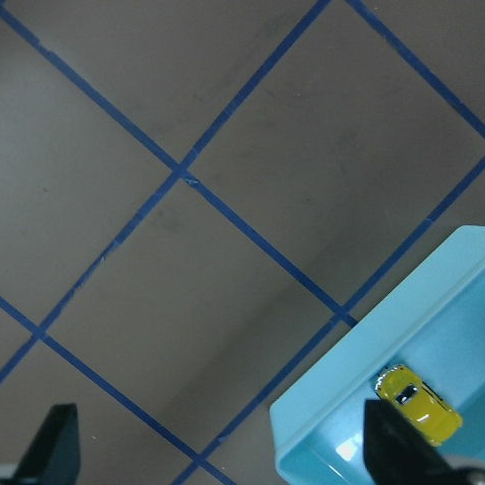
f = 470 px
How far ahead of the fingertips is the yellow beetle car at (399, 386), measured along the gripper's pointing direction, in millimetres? I'd say 331 millimetres.
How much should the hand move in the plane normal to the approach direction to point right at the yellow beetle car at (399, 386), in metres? You'd move 0.219 metres right and 0.128 metres down.
